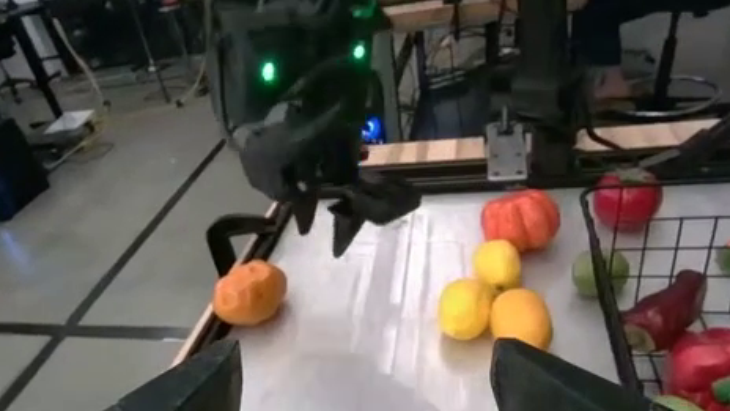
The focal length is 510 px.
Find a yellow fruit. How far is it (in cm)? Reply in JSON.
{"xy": [519, 312], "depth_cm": 44.1}
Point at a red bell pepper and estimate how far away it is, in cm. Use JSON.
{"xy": [729, 370], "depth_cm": 34.1}
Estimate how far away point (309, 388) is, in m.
0.49
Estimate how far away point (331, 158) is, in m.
0.40
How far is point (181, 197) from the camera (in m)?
2.96
